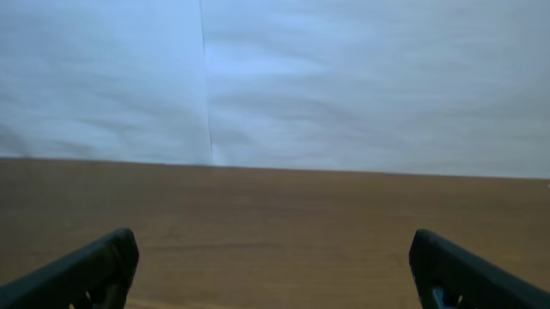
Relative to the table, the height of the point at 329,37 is 0.299 m.
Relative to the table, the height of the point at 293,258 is 0.000 m.
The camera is 0.315 m above the table.
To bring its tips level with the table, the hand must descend 0.246 m.
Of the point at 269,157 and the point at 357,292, the point at 357,292 is lower.
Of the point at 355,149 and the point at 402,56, the point at 402,56 is higher.
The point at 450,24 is 0.322 m above the table.
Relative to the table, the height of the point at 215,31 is 0.312 m.
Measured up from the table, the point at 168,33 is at 0.309 m.
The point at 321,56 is 0.262 m above the table.
